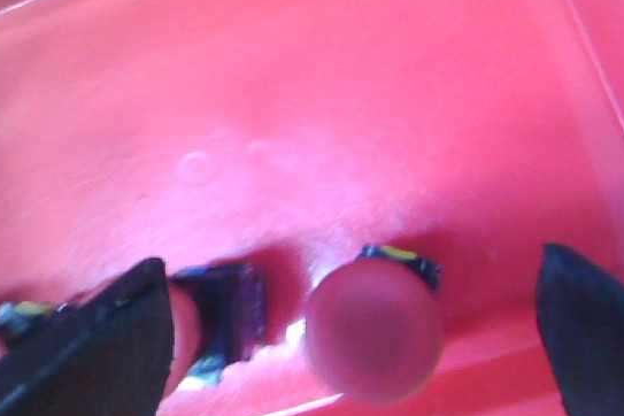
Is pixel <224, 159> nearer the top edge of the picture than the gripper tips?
yep
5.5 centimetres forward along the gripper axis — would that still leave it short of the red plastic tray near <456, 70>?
yep
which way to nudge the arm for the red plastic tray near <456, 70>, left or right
right
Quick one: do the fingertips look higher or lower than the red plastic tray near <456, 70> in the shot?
lower
